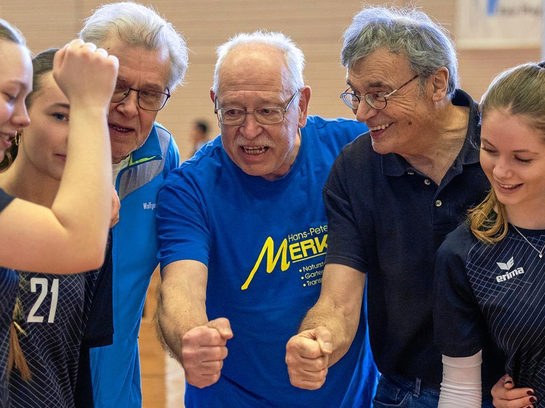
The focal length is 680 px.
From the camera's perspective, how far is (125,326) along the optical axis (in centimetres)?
228

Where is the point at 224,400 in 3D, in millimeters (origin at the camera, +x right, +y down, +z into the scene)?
(-163, 672, 2335)

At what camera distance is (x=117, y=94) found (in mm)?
2190

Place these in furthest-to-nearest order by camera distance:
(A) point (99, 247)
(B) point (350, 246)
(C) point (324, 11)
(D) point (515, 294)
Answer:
(C) point (324, 11), (B) point (350, 246), (D) point (515, 294), (A) point (99, 247)

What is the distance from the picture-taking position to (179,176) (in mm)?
2376

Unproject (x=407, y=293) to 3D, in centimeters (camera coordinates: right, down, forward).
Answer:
(42, 28, 212)

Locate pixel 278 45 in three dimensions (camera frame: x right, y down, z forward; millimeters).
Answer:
(22, -569, 2457)

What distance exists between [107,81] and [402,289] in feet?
3.85

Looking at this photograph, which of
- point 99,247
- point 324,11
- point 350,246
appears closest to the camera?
point 99,247

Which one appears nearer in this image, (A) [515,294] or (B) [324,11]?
(A) [515,294]

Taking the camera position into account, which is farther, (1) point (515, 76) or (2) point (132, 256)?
(2) point (132, 256)

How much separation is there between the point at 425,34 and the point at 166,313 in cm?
121

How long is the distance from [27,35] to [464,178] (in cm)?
880

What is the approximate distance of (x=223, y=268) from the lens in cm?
232

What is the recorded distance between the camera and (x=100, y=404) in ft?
7.26

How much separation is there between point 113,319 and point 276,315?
0.54m

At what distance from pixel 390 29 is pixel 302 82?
0.42 meters

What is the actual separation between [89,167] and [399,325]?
3.97ft

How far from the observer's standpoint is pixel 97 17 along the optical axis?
229 cm

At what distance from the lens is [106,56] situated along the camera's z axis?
137cm

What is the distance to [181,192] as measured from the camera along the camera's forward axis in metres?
2.31

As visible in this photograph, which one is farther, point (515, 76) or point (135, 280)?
point (135, 280)

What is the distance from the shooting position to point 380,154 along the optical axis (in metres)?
2.26
